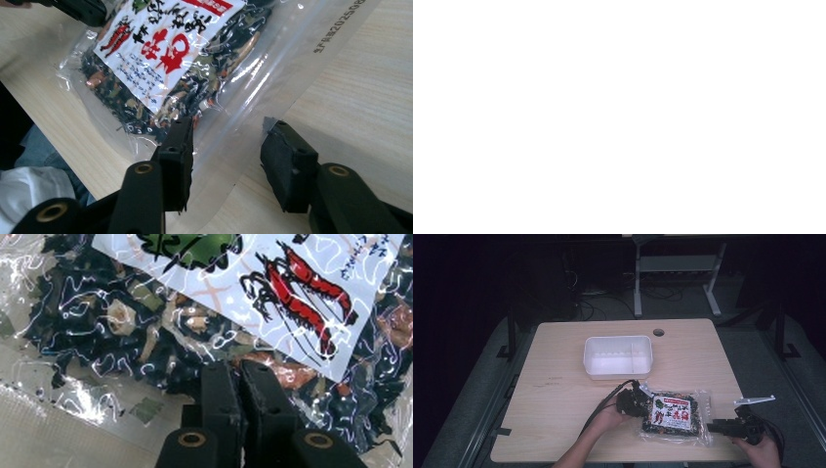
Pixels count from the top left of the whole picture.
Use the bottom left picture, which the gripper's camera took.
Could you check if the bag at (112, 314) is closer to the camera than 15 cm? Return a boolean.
true
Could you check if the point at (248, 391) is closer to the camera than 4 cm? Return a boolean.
false
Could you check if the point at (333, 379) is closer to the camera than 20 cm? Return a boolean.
true
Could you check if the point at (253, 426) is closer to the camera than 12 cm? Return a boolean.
true
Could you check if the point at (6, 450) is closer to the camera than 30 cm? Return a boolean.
true
